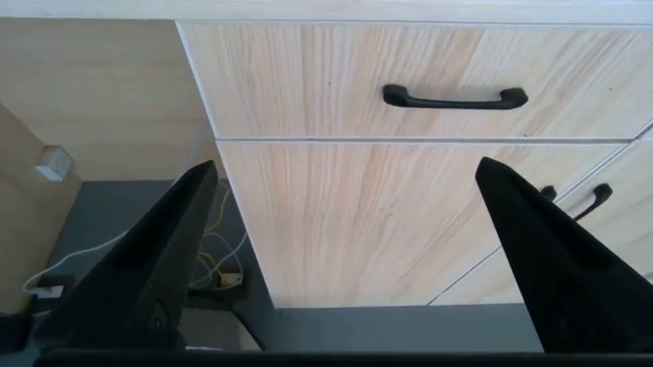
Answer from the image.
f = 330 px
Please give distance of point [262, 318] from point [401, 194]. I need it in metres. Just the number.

0.724

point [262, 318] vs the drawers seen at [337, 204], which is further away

point [262, 318]

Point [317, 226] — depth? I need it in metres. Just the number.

0.542

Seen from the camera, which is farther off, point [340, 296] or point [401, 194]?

point [340, 296]

